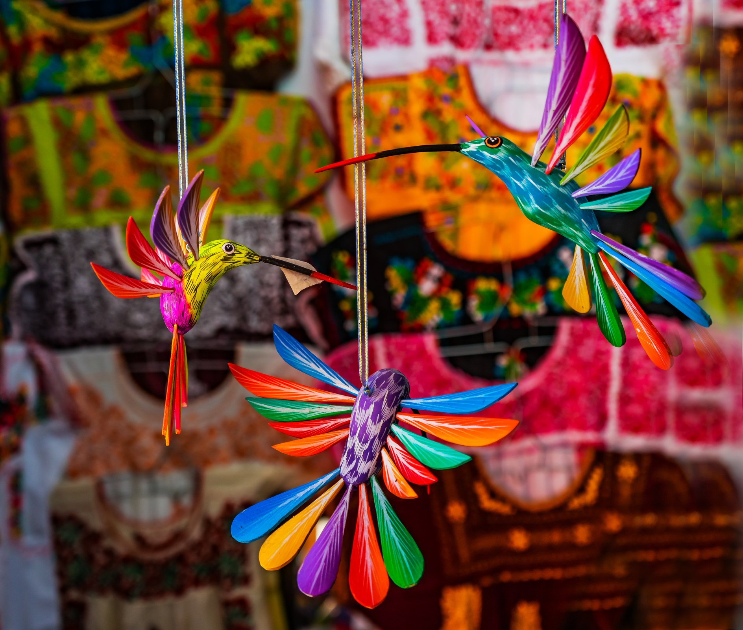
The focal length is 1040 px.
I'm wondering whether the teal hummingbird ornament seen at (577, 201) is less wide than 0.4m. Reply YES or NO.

YES

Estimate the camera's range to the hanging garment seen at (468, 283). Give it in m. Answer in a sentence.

The hanging garment seen at (468, 283) is at a depth of 1.230m.

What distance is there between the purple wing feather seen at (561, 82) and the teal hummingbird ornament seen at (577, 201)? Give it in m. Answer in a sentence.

The Euclidean distance from the purple wing feather seen at (561, 82) to the teal hummingbird ornament seen at (577, 201) measures 0.070m.

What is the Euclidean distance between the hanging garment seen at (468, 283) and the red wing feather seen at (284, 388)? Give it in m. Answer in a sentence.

A straight line from the hanging garment seen at (468, 283) to the red wing feather seen at (284, 388) would be 0.646m long.

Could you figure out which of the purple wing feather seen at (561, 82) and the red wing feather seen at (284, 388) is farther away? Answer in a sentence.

Of the purple wing feather seen at (561, 82) and the red wing feather seen at (284, 388), the camera is farther from the red wing feather.

